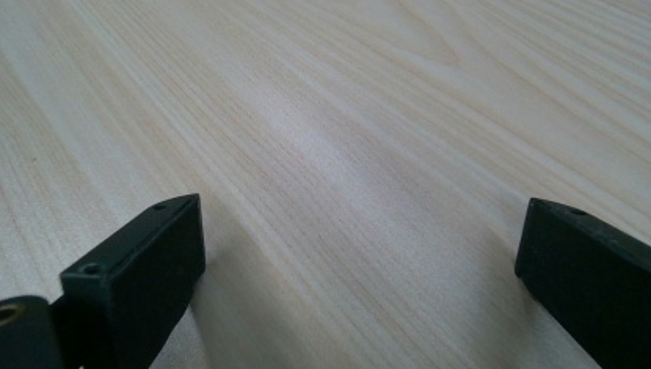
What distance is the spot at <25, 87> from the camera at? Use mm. Roughly 132 millimetres from the viewpoint.
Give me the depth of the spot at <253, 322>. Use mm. Looks like 91 millimetres.
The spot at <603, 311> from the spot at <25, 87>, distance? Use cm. 19.1 centimetres or so.
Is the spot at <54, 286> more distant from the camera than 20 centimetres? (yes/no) no
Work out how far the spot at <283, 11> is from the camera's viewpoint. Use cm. Roughly 15.1 centimetres from the viewpoint.
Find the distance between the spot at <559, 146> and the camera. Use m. The camera is 0.117 metres from the spot at <559, 146>.
